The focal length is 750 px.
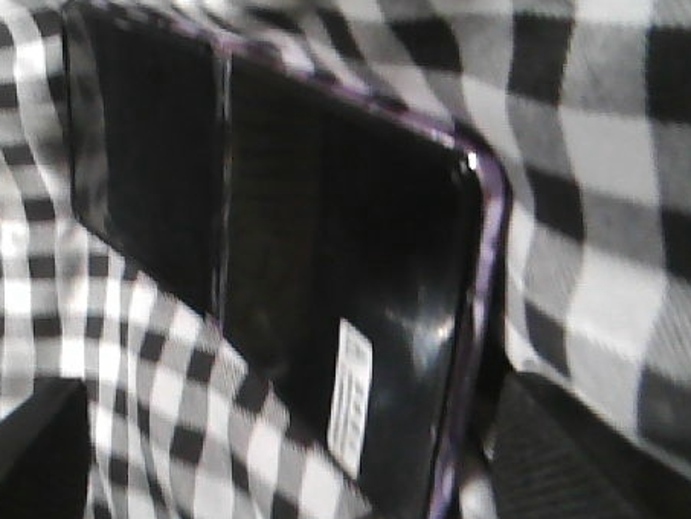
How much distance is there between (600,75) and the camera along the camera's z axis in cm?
8.4

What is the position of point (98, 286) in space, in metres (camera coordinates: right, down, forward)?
(-0.081, 0.009, 0.244)

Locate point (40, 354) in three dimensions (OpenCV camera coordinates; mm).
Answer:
(-105, 33, 254)

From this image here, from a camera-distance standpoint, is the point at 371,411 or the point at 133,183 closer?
the point at 371,411

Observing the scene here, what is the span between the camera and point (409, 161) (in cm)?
11.8

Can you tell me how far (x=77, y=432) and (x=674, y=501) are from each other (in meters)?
0.08

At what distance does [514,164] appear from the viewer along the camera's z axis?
0.338 ft

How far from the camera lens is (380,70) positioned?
0.390ft

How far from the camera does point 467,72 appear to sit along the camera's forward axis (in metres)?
0.10

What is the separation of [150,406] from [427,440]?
0.348 ft

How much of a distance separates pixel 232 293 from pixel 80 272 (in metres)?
0.10

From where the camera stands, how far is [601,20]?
0.08 meters

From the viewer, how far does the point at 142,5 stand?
17.0cm

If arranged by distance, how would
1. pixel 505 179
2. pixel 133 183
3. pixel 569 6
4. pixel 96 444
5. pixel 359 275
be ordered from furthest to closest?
pixel 96 444, pixel 133 183, pixel 359 275, pixel 505 179, pixel 569 6

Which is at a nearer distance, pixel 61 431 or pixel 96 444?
pixel 61 431

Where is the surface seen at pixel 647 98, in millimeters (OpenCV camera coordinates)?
(32, -17, 82)

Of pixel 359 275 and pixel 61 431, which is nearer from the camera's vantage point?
pixel 61 431

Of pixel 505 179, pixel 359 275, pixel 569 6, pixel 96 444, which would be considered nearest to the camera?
pixel 569 6

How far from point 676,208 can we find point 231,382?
0.13 metres

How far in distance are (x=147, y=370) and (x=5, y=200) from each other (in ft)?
0.25

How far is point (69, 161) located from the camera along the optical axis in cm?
22.9

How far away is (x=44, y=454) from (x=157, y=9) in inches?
4.21

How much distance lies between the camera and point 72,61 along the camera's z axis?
208 mm
